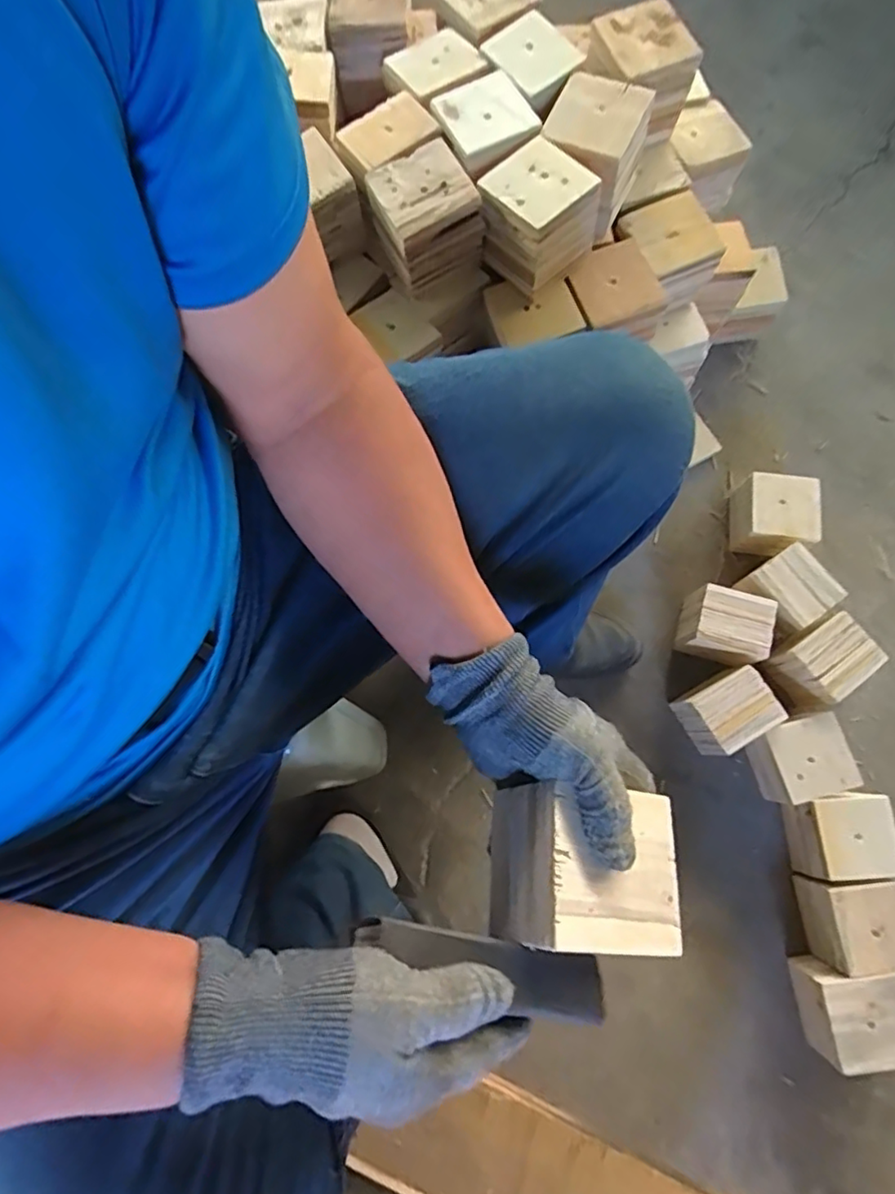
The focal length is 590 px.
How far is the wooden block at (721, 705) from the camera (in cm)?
78.2
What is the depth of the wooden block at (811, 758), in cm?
78.1
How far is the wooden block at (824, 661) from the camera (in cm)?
79.8
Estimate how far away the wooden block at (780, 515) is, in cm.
85.8
